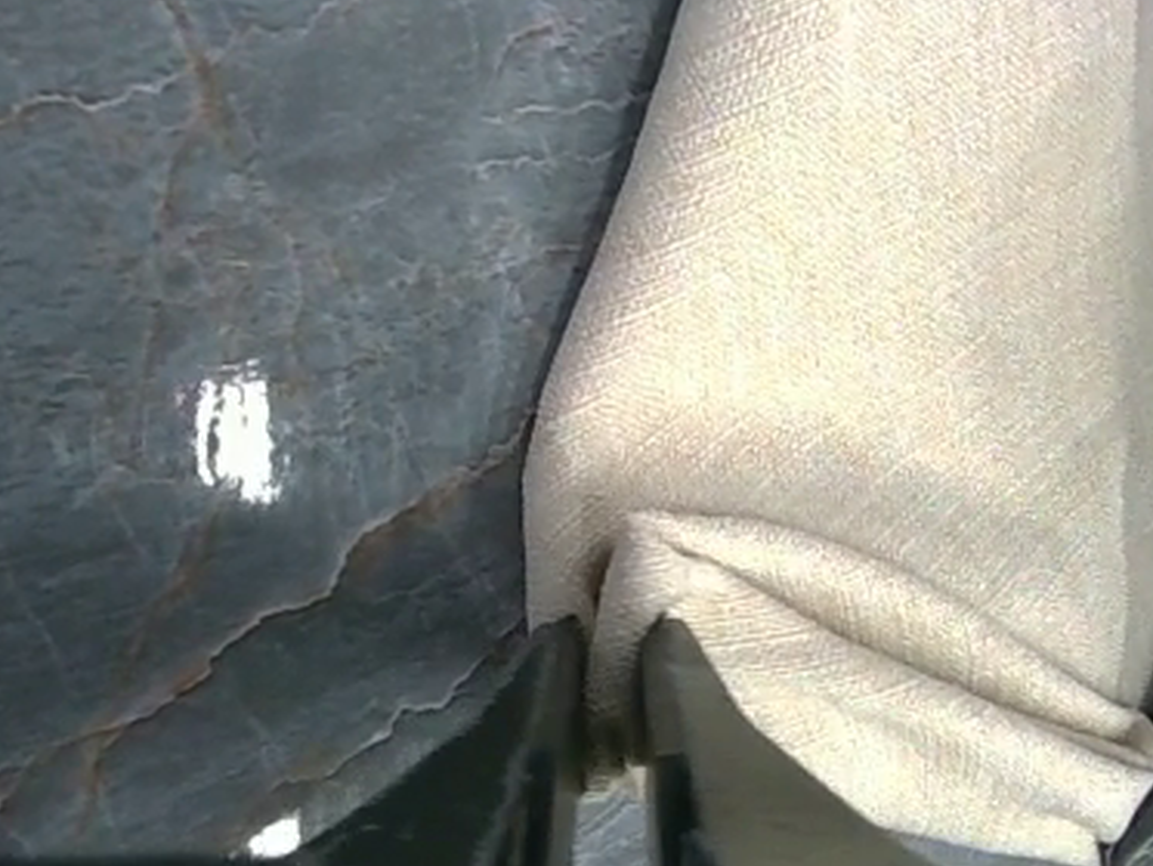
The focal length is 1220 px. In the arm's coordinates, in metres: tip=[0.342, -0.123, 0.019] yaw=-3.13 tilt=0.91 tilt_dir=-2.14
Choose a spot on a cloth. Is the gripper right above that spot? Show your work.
Cloth: pixel (953, 338)
Where the gripper would land: (565, 633)
Offset right in the image ≈ 0.066 m
Offset up in the image ≈ 0.036 m
Image right, in the arm's axes = (cos(yaw), sin(yaw)) = (cos(-3.13), sin(-3.13)) = (-1.000, -0.012)
Image up, in the arm's axes = (-sin(yaw), cos(yaw)) = (0.012, -1.000)
Move = offset right × image right + offset up × image up = 0.066 × (-1.000, -0.012) + 0.036 × (0.012, -1.000) = (-0.066, -0.037) m
Target = tip + move = (0.342, -0.123) + (-0.066, -0.037) = (0.276, -0.160) m
Distance to move = √((-0.066)² + (-0.037)²) = 0.076 m
Lined up (within 0.02 m)? 0.076 ≥ 0.02, so no
